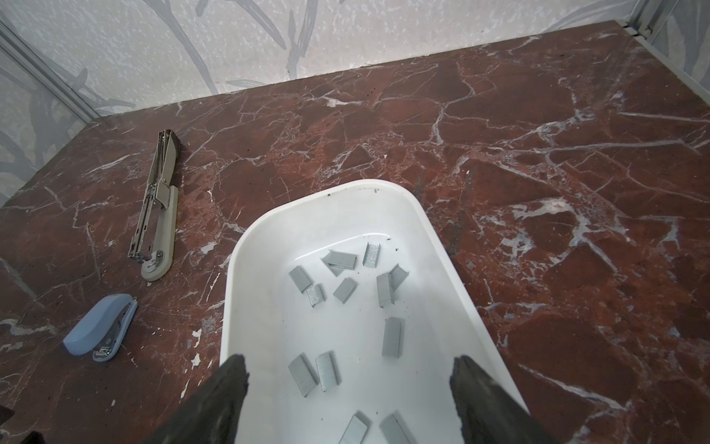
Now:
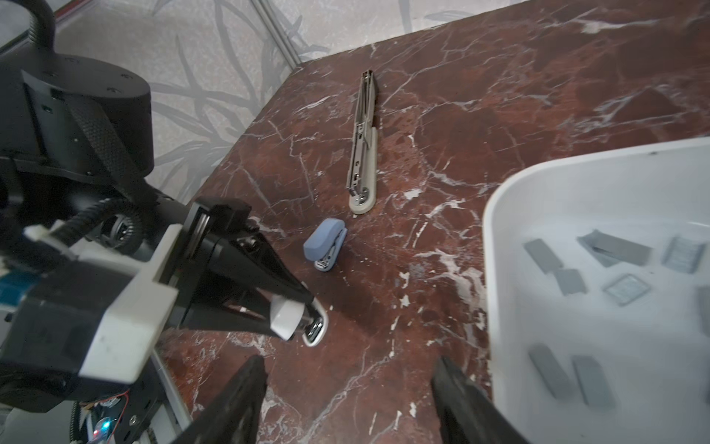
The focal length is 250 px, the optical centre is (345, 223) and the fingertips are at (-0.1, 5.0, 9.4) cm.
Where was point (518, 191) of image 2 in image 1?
[260, 234]
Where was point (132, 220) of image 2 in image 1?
out of view
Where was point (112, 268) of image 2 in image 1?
out of view
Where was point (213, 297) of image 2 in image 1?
out of view
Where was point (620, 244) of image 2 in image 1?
[342, 257]
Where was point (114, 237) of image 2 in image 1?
out of view
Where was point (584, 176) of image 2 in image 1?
[302, 215]
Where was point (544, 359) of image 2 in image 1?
[297, 366]
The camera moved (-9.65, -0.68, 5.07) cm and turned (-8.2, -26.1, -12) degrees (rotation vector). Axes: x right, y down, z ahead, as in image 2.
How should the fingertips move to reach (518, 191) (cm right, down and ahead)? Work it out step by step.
Match in image 1: (260, 234)
Lens distortion: small
With the camera's turn undone = (260, 234) rotated by (8.2, 26.1, 12) degrees = (380, 193)
Parallax in x = 380 - 518 = -138 px
Pixels from centre = 380 - 345 = 35 px
Depth = (focal length * move right - pixels from centre * move ahead) / parallax = (250 * (-9.65) - 35 * 5.07) / (-138) = (-2412.5 - 177.45) / (-138) = -2589.95 / (-138) = 18.8 cm
Right of the camera = (x - centre x) * depth / focal length = (518 - 345) * 18.8 / 250 = 13.0 cm
Down from the camera = (y - centre y) * depth / focal length = (191 - 223) * 18.8 / 250 = -2.4 cm
From the fingertips = (right, down, depth) - fingertips = (13.0, -2.4, 18.8) - (-0.1, 5.0, 9.4) = (13.1, -7.4, 9.4) cm
Between the fingers? no
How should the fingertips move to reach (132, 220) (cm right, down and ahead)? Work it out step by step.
Match in image 1: out of view, so can't triangulate
Estimated depth: about 17.8 cm
Right of the camera = (x - centre x) * depth / focal length = (132 - 345) * 17.8 / 250 = -15.2 cm
Down from the camera = (y - centre y) * depth / focal length = (220 - 223) * 17.8 / 250 = -0.2 cm
From the fingertips = (right, down, depth) - fingertips = (-15.2, -0.2, 17.8) - (-0.1, 5.0, 9.4) = (-15.1, -5.2, 8.4) cm
Between the fingers? no
